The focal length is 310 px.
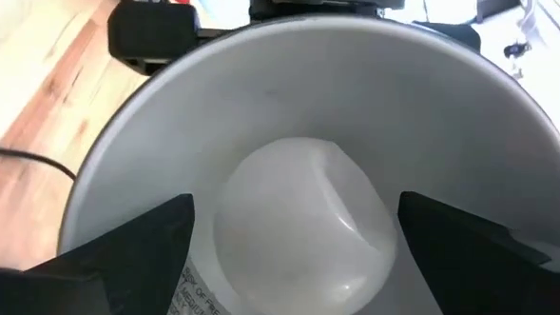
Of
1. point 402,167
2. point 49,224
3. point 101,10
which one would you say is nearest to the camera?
point 402,167

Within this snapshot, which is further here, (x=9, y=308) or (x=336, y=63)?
(x=336, y=63)

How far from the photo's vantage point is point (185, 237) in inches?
3.87

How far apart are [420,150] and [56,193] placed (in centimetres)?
35.9

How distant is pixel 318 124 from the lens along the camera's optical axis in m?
0.12

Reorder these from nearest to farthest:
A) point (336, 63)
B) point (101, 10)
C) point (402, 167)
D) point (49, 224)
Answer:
point (336, 63) < point (402, 167) < point (49, 224) < point (101, 10)

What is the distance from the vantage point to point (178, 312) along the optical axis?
0.358 ft

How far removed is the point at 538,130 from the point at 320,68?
2.39 inches

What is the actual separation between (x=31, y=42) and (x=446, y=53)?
1.385 ft

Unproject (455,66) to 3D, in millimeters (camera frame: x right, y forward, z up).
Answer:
(45, 79, 24)

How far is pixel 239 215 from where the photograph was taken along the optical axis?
121 millimetres

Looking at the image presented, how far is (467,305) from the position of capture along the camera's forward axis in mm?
76

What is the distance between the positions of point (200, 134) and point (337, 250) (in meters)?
0.07

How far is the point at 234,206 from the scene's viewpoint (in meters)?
0.12

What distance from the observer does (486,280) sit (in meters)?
0.07

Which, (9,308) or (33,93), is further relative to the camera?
(33,93)

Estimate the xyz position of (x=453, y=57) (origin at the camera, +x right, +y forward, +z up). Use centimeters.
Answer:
(4.4, 7.7, 2.5)

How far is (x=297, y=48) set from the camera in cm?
8.4

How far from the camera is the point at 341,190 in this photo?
121mm

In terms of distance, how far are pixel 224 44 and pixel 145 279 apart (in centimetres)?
6.1

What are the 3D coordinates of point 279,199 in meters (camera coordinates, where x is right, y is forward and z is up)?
(0.000, 0.120, -0.016)

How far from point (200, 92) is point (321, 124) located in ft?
0.17
